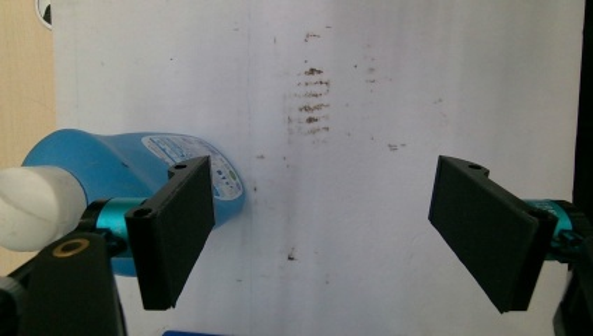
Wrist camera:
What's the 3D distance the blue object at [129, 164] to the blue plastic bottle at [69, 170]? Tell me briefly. About 2.4 centimetres.
